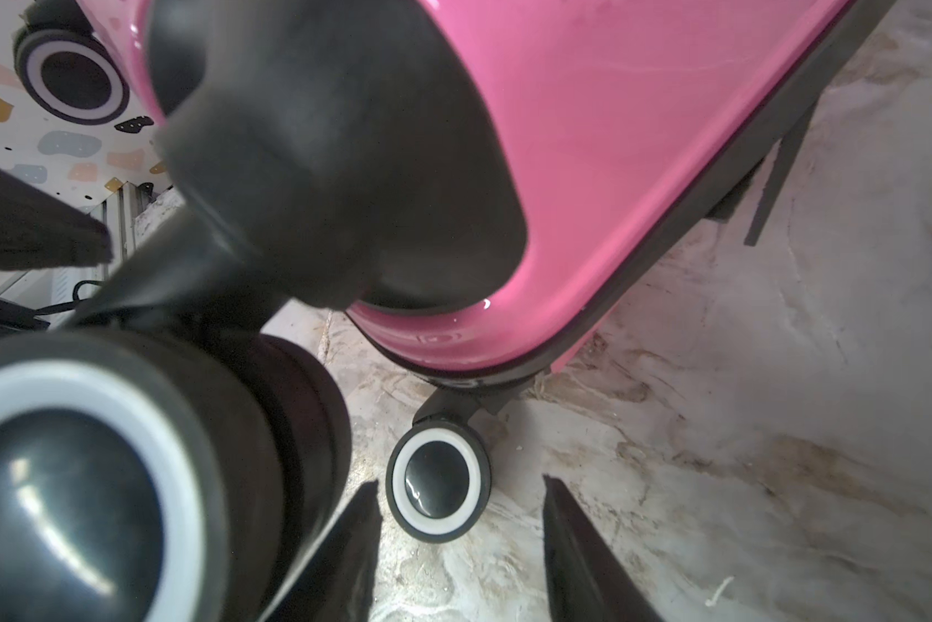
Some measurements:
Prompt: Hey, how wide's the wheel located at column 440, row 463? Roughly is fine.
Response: The wheel located at column 440, row 463 is approximately 52 millimetres in width.

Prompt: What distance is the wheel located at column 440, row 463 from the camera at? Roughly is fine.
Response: The wheel located at column 440, row 463 sits 183 millimetres from the camera.

